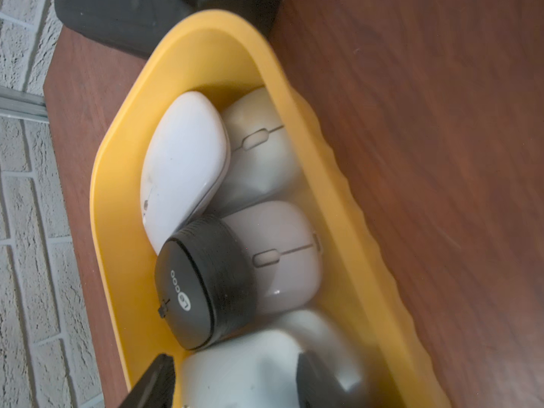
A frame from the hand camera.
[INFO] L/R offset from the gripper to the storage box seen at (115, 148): left: 3.1 inches
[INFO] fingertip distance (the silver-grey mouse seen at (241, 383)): 1.2 inches
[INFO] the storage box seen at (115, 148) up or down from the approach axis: up
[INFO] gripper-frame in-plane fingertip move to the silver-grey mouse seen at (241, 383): right: 0.1 inches / down: 1.1 inches
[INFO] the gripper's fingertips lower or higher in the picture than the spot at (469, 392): higher
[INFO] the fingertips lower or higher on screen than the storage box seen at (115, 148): lower
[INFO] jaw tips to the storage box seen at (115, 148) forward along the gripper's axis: 4.0 inches
